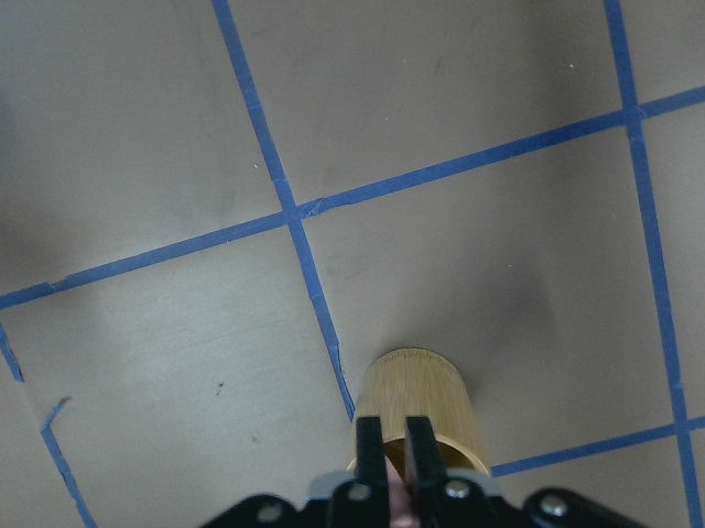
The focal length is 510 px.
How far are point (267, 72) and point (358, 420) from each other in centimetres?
26.0

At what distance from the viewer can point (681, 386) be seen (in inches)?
15.03

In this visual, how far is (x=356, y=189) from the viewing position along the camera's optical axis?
355mm

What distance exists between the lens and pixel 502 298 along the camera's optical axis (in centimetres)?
37.0

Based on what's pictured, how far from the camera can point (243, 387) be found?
1.291ft

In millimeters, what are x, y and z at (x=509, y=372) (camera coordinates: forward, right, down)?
(383, 113, 84)

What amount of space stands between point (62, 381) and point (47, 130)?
19.1cm

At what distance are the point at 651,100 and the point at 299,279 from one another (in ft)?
0.879

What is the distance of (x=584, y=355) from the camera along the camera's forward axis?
0.378 m

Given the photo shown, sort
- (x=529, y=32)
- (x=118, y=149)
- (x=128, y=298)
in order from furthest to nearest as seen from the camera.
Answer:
(x=128, y=298), (x=118, y=149), (x=529, y=32)

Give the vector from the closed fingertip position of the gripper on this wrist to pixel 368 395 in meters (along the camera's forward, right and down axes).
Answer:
(0.167, -0.005, 0.027)

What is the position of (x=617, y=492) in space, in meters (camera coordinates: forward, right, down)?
(0.405, 0.206, 0.185)

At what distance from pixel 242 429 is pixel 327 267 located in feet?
0.491

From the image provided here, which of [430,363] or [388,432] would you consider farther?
[430,363]

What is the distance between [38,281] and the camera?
378mm

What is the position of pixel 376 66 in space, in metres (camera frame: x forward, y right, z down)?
(0.335, 0.011, -0.128)

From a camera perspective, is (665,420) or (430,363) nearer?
(430,363)

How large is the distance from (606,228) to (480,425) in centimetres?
17.4

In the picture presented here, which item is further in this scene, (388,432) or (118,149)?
(118,149)

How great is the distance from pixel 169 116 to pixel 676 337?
0.395m

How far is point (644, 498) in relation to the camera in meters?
0.406

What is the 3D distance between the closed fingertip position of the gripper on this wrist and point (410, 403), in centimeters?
14.3

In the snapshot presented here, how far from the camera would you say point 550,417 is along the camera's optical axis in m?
0.391

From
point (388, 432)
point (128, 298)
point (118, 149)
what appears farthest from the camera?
point (128, 298)

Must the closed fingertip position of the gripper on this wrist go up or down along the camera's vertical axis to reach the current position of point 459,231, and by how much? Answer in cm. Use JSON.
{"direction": "up", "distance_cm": 8.1}

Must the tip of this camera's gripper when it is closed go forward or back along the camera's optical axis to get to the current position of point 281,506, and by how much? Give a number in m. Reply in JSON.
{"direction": "back", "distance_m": 0.054}

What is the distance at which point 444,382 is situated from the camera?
339 mm
